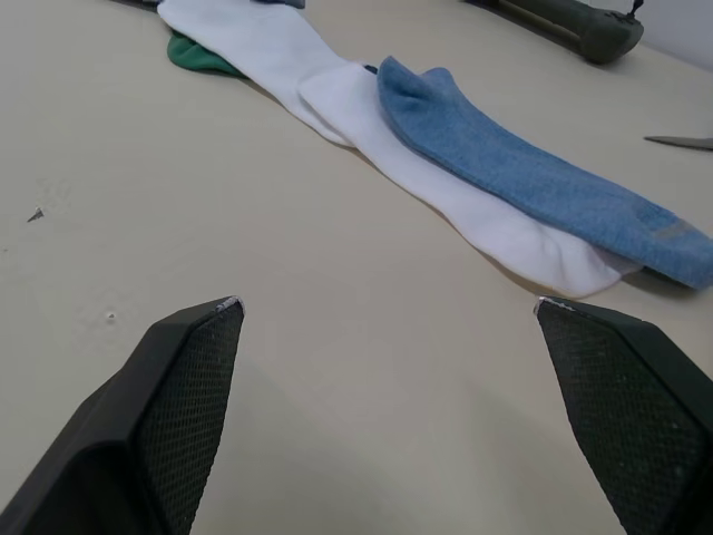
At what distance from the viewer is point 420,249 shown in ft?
0.635

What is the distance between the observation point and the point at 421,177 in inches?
8.82

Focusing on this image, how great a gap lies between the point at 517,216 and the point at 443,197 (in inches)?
1.43

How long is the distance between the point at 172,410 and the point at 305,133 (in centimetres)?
20.1

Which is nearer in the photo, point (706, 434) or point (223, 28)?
point (706, 434)

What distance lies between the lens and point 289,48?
0.919ft

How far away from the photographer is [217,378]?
8.5cm

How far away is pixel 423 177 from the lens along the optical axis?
0.224 meters

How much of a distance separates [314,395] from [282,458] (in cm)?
2.5

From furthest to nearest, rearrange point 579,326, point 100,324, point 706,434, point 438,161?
point 438,161 > point 100,324 > point 579,326 > point 706,434

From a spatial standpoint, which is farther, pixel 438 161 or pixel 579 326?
pixel 438 161

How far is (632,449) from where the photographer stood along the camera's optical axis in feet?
0.225

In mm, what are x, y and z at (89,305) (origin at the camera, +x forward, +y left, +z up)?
(143, 88, -13)

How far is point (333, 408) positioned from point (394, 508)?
0.032 metres

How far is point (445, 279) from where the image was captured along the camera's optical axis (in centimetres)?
18.3

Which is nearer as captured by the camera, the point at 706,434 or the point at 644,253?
the point at 706,434

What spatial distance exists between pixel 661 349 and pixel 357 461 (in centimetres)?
8.1

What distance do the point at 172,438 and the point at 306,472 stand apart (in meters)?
0.055

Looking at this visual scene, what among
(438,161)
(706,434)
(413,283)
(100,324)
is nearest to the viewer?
(706,434)

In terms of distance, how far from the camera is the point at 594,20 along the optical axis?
16.09 inches

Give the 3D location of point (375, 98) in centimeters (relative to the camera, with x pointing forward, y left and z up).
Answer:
(24.6, -1.2, 9.5)

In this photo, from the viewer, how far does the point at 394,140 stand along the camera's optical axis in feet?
0.774

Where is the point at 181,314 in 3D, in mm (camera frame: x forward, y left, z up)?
(85, 34, -10)
